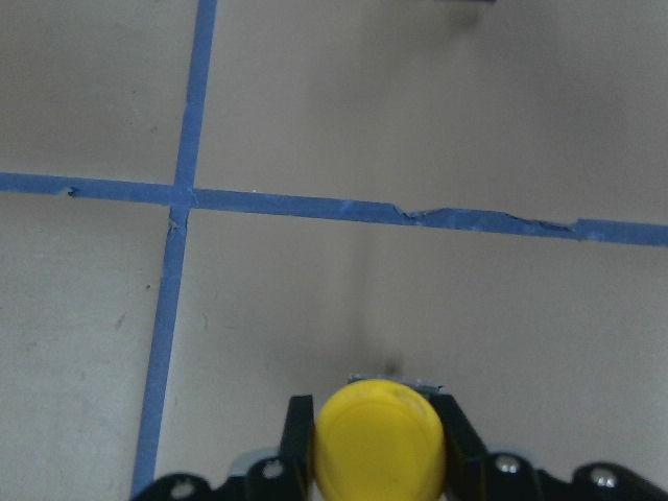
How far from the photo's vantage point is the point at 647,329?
213mm

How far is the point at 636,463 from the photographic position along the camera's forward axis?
0.207 m

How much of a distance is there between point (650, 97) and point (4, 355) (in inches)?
13.19

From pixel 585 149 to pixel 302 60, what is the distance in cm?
14.2

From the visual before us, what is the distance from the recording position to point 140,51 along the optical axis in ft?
0.818

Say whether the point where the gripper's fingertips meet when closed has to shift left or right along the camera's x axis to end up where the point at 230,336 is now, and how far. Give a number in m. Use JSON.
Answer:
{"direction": "left", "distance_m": 0.063}

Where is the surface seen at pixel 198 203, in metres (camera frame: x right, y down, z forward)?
(-0.069, -0.022, 0.237)

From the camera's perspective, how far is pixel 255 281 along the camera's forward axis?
9.08 inches

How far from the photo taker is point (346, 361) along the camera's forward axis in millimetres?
223

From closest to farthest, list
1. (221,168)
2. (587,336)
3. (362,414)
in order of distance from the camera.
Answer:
(362,414) < (587,336) < (221,168)

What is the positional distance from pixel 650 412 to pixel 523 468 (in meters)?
0.136

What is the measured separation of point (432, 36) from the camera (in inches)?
9.30

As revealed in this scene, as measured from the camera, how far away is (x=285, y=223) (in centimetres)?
23.2

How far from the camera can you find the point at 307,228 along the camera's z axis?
0.231 meters

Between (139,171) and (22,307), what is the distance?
89 millimetres

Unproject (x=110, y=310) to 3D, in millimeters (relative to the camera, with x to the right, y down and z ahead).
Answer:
(-112, 31, 235)

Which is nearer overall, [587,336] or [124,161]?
[587,336]

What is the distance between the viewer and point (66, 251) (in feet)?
0.790

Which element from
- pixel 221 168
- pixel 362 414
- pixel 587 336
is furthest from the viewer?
pixel 221 168

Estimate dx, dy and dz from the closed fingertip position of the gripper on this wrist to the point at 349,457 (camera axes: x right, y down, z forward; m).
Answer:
(-0.008, -0.001, -0.025)

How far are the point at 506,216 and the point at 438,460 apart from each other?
12.6cm

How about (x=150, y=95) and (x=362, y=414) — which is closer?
(x=362, y=414)

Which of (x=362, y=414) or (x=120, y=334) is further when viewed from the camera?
(x=120, y=334)

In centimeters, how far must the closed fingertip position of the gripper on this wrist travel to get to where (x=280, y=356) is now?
7.7

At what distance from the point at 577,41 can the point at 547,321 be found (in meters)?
0.134

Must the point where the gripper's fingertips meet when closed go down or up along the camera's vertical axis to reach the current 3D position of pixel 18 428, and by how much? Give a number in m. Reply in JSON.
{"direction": "down", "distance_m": 0.028}

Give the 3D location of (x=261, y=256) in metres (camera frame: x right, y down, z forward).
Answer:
(-0.038, 0.004, 0.232)
